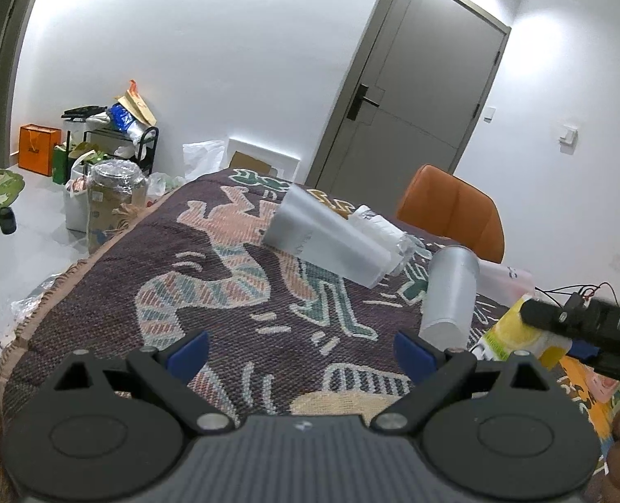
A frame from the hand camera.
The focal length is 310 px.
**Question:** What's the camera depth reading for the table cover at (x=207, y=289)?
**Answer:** 0.273 m, roughly.

